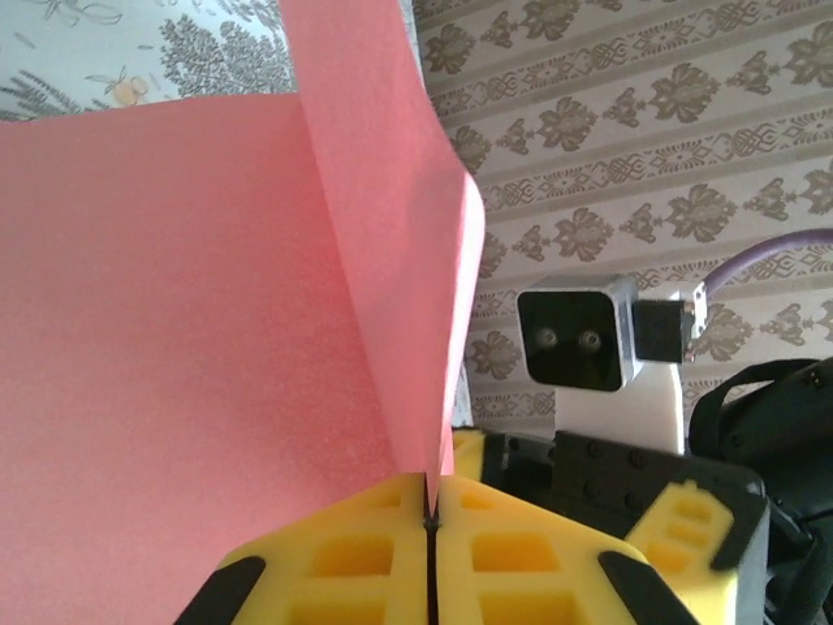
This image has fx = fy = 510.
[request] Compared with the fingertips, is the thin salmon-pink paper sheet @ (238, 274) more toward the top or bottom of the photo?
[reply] The thin salmon-pink paper sheet @ (238, 274) is nearer the top of the photo than the fingertips.
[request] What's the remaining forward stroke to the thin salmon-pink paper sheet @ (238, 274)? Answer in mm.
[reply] I'd say 110 millimeters.
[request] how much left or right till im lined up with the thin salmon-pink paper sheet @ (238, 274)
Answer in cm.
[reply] 7.1 centimeters to the left, more or less.
